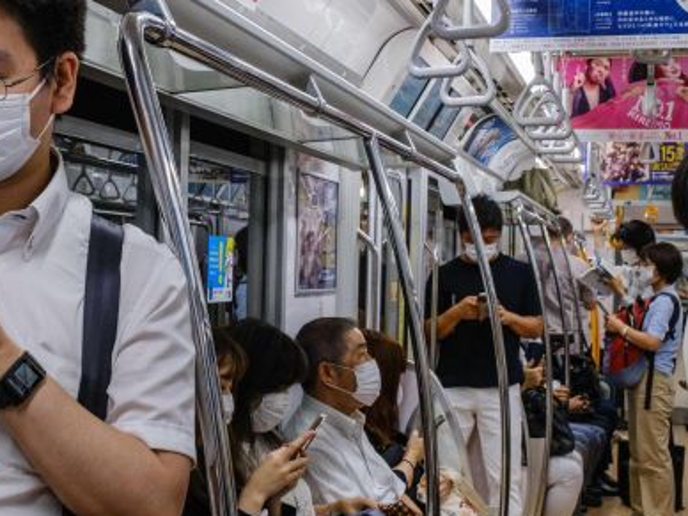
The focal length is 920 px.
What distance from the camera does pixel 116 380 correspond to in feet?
4.32

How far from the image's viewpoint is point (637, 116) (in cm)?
736

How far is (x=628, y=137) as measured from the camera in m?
7.52

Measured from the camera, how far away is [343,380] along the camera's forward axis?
315 cm

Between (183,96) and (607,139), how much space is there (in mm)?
5244

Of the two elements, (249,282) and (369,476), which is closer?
(369,476)

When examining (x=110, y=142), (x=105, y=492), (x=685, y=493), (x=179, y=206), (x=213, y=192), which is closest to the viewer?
(x=105, y=492)

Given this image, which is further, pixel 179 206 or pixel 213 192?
pixel 213 192

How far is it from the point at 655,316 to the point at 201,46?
16.8 ft

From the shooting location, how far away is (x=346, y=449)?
3.09 m

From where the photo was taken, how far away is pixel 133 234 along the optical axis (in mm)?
1435

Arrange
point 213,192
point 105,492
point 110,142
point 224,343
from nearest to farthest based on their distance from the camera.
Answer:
point 105,492
point 224,343
point 110,142
point 213,192

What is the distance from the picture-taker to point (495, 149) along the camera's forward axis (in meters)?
9.11

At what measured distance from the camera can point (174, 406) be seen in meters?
1.33

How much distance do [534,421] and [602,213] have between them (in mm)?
10940

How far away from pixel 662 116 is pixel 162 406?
22.3 feet

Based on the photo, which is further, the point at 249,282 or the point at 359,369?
the point at 249,282

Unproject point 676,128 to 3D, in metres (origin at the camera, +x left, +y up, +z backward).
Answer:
(-2.55, 1.00, -7.37)

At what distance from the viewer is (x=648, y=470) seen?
20.1 ft

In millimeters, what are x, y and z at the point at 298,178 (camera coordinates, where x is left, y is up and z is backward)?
(230, 404, -4675)

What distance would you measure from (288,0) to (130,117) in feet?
3.92

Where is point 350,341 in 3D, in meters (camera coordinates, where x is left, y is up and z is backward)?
(-0.02, -0.29, -3.19)

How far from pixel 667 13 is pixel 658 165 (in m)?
7.67
